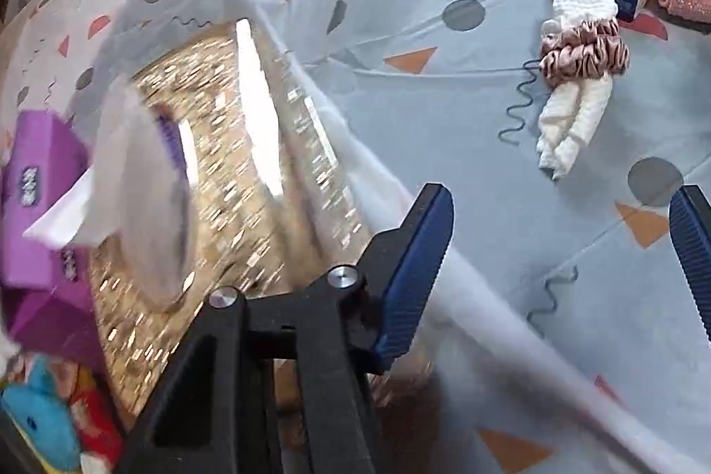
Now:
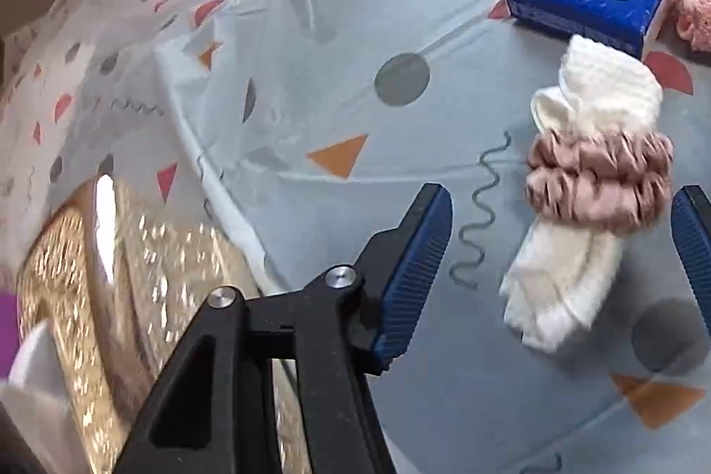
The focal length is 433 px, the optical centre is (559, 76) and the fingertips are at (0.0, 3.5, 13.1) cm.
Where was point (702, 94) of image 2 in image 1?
[674, 41]
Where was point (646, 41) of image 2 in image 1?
[638, 4]
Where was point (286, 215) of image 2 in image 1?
[364, 97]
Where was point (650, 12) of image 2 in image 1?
out of view
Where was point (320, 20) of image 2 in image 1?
out of view
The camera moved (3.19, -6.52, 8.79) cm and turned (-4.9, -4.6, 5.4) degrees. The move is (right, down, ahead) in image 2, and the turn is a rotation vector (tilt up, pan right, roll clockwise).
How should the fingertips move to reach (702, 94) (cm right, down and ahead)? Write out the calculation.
Match in image 1: (674, 41)
Lens distortion: small
Corrected for the turn = (674, 41) rotated by (4.9, 4.6, -5.4) degrees = (708, -11)
Shift in y = -11 - 94 = -105 px
Pixels from centre = -11 - 76 = -87 px
Depth = (focal length * move down - pixels from centre * move ahead) / shift = (433 * (-6.52) - (-87) * 8.79) / (-105) = (-2823.16 - (-764.73)) / (-105) = -2058.43 / (-105) = 19.6 cm
Right of the camera: about 6.8 cm
Down from the camera: about 0.9 cm
From the fingertips = (right, down, depth) - fingertips = (6.8, 0.9, 19.6) - (0.0, 3.5, 13.1) = (6.8, -2.6, 6.5) cm
If I closed now, would that point be between the fingertips? no
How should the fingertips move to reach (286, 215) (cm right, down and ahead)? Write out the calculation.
Match in image 1: (364, 97)
Lens distortion: too large to triangulate
Depth by eye: about 17.3 cm
Right of the camera: about -13.3 cm
Down from the camera: about 6.8 cm
From the fingertips = (right, down, depth) - fingertips = (-13.3, 6.8, 17.3) - (0.0, 3.5, 13.1) = (-13.3, 3.3, 4.2) cm
If I closed now, would that point be between the fingertips? no
